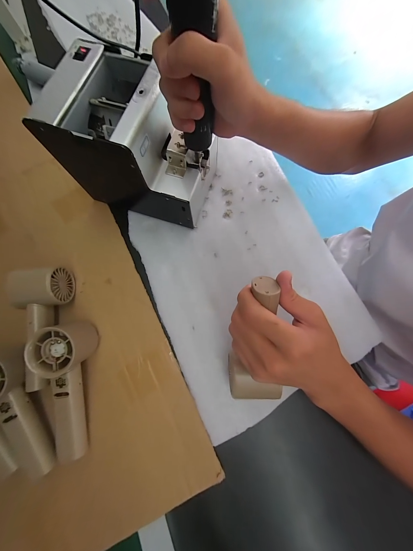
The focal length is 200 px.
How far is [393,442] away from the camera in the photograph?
20.0cm

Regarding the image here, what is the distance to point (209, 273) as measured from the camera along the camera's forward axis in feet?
1.014

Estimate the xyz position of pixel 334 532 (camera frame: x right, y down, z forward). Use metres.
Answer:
(0.191, 0.382, 0.300)

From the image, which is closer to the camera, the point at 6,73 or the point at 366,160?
the point at 366,160

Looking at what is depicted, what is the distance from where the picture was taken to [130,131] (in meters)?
0.204

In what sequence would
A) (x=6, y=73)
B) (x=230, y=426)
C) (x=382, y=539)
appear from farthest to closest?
(x=6, y=73)
(x=382, y=539)
(x=230, y=426)

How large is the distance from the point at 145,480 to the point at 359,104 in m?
2.195

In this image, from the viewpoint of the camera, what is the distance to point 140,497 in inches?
9.55

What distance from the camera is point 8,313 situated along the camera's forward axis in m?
0.294

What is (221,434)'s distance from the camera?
0.846ft

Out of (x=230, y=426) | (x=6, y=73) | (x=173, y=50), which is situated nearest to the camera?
(x=173, y=50)

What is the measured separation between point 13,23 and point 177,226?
0.569 m

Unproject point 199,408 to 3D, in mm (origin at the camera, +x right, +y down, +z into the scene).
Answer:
(-9, 177, 268)

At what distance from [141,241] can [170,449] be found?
0.957 feet

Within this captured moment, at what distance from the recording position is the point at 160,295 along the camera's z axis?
0.993ft

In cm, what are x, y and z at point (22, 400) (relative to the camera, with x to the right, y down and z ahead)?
(-22.5, 15.3, 24.6)

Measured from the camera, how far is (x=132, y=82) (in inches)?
10.04

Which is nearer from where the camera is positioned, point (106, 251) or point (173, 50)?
point (173, 50)

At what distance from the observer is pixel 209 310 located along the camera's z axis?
29.4 cm

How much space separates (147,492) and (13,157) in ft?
1.868

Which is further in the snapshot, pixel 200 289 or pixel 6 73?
pixel 6 73

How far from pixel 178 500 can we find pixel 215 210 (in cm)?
39.4

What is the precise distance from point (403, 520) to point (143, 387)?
1.529 ft
